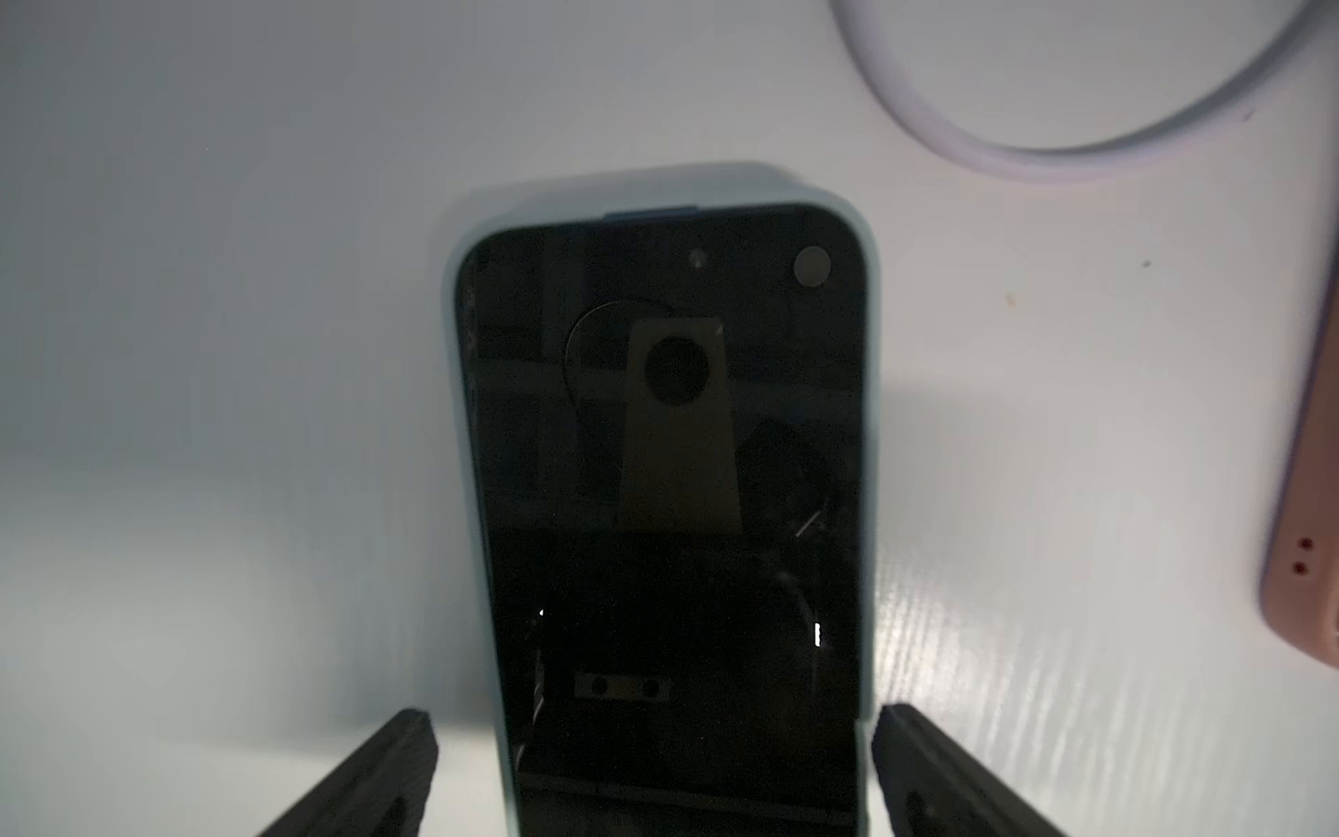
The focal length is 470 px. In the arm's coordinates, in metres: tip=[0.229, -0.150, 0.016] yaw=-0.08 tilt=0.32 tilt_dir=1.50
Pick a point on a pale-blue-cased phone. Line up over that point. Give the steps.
Pale-blue-cased phone: pixel (667, 580)
Going straight down, the gripper lands at: (658, 701)
Error right in the picture ≈ 0.002 m
Error up in the picture ≈ 0.025 m
Picture right, in the arm's axes = (cos(yaw), sin(yaw)) = (cos(-0.08), sin(-0.08)) = (0.997, -0.080)
Picture up, in the arm's axes = (-sin(yaw), cos(yaw)) = (0.080, 0.997)
Move = error right × picture right + error up × picture up = 0.002 × (0.997, -0.080) + 0.025 × (0.080, 0.997) = (0.004, 0.025) m
New position = tip + move = (0.229, -0.150) + (0.004, 0.025) = (0.233, -0.125) m
Length of the move = √(0.004² + 0.025²) = 0.025 m
Lined up to begin with (within 0.02 m)? 0.025 ≥ 0.02, so no
